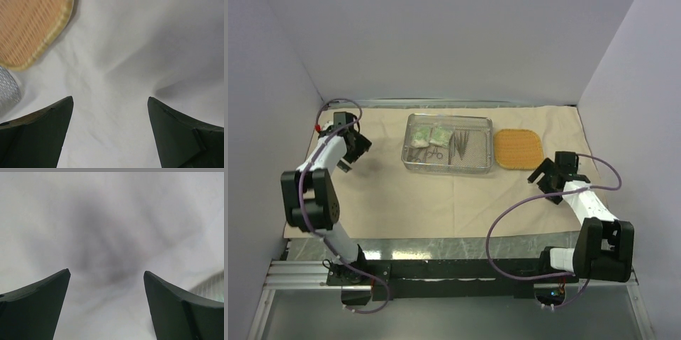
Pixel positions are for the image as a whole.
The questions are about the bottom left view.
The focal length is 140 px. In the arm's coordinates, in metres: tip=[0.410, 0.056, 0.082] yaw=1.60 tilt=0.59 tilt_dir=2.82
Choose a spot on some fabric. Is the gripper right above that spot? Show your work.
Fabric: pixel (112, 214)
Going straight down, the gripper lands at: (98, 255)
Error right in the picture ≈ 0.019 m
Error up in the picture ≈ 0.059 m
Picture right, in the arm's axes = (cos(yaw), sin(yaw)) = (cos(1.60), sin(1.60)) = (-0.029, 1.000)
Picture up, in the arm's axes = (-sin(yaw), cos(yaw)) = (-1.000, -0.029)
Move = error right × picture right + error up × picture up = 0.019 × (-0.029, 1.000) + 0.059 × (-1.000, -0.029) = (-0.060, 0.017) m
Target = tip + move = (0.410, 0.056) + (-0.060, 0.017) = (0.350, 0.073) m
Length of the move = √((-0.060)² + 0.017²) = 0.062 m
Lined up (within 0.02 m)? 0.062 ≥ 0.02, so no
